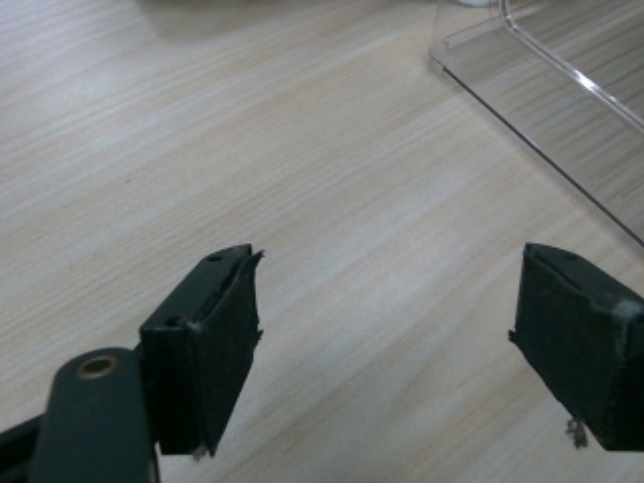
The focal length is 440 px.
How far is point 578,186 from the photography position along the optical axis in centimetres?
15.6

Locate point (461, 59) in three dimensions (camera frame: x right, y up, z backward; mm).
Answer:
(64, 83, -194)

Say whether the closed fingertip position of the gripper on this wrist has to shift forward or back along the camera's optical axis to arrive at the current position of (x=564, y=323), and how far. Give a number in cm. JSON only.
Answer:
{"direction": "back", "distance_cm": 3.9}

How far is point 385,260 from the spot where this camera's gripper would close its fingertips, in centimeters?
3.0

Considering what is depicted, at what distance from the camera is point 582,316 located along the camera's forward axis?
0.068 m

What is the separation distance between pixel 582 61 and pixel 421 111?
0.282 feet

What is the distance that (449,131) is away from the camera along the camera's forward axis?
17.2 centimetres

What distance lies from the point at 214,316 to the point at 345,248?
7.7 cm

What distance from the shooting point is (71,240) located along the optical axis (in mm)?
149

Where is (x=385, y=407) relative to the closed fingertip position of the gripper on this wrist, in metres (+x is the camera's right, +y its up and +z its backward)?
(-0.001, -0.038, -0.007)

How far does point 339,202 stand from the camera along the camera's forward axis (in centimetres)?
15.5

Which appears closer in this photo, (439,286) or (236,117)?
(439,286)

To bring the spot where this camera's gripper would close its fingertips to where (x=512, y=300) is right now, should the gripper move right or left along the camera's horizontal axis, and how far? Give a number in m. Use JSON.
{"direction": "right", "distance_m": 0.042}

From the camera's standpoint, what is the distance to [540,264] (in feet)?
0.256

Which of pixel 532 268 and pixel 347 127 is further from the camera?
pixel 347 127

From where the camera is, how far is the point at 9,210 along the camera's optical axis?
0.157 meters

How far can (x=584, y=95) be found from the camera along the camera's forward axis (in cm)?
18.1

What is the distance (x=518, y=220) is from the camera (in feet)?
0.490

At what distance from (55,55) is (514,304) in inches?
8.46

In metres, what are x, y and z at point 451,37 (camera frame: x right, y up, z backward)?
(0.062, 0.097, -0.202)

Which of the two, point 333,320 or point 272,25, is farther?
point 272,25

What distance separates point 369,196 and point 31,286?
112 millimetres

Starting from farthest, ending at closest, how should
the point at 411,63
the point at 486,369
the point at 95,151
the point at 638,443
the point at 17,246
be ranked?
the point at 411,63 → the point at 95,151 → the point at 17,246 → the point at 486,369 → the point at 638,443

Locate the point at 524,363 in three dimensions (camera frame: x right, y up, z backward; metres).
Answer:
(0.060, -0.036, -0.124)

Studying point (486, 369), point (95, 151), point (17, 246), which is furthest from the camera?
point (95, 151)

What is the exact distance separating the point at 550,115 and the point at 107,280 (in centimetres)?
17.8

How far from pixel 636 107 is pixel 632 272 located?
0.085 metres
